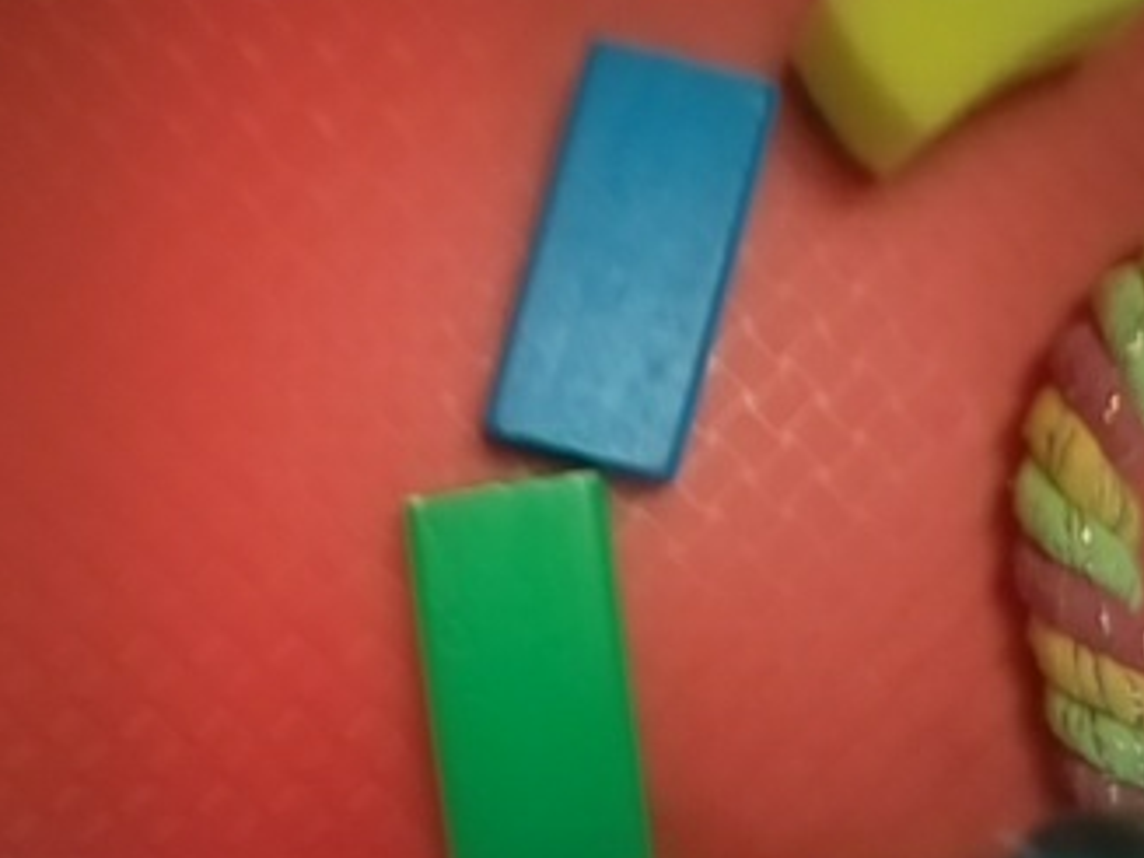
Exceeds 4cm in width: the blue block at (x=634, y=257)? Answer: no
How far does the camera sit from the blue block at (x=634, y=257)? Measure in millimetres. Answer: It's about 161mm away.
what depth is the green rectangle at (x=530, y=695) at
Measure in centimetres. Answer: 16.0cm.
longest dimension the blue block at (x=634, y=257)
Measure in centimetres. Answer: It's 6.1cm long.
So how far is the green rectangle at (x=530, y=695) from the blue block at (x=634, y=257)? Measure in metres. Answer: Best guess: 0.063m.
